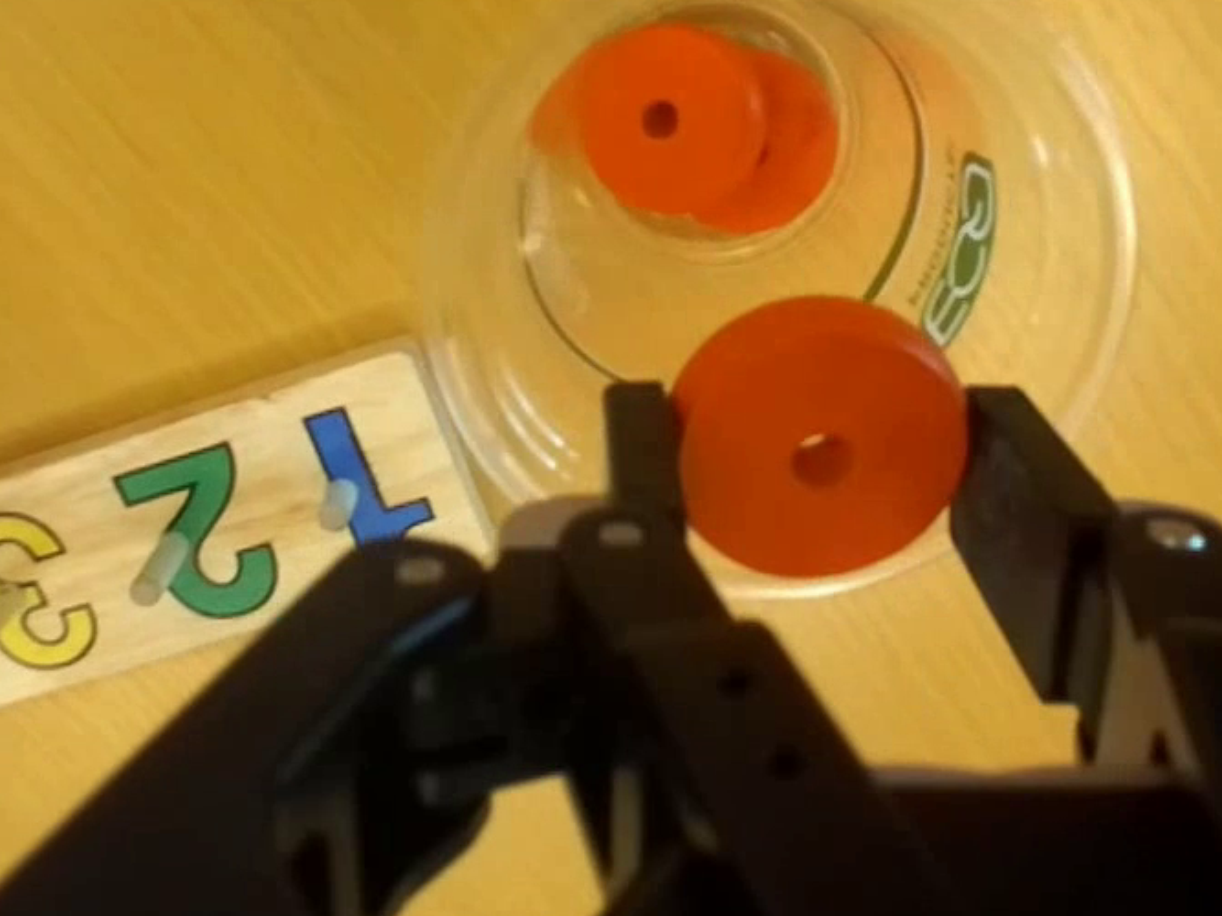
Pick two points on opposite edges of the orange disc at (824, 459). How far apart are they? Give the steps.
Actual span ≈ 3.5 cm
Endpoints: (809, 298), (835, 573)
Span in pixels = √((835 - 809)² + (573 - 298)²) = 276 px
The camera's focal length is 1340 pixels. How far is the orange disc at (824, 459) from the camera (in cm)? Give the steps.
Depth = focal length × actual span / span in pixels = 1340 × 3.5 / 276 = 17.0 cm
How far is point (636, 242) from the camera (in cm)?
29.0
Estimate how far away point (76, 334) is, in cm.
30.1
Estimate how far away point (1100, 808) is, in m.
0.093
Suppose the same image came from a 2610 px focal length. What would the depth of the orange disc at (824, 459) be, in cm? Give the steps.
Depth = focal length × actual span / span in pixels = 2610 × 3.5 / 276 = 33.1 cm
